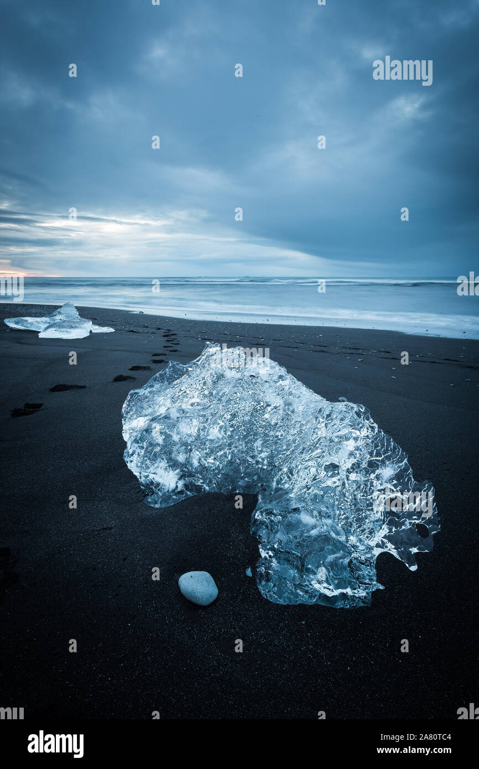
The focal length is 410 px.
Give me the range from the camera to the clear ice chunk at (286, 471).
Options: 0.156 metres | 0.284 metres | 0.519 metres | 0.949 metres
Answer: 0.949 metres
Please compute the straight-line distance between point (211, 604) and the clear ice chunk at (286, 471).
Options: 0.153 metres | 0.073 metres | 0.682 metres | 0.323 metres
Answer: 0.323 metres
Is it point (155, 448) or point (211, 604) that's closer to the camera?
Options: point (155, 448) | point (211, 604)
Answer: point (211, 604)
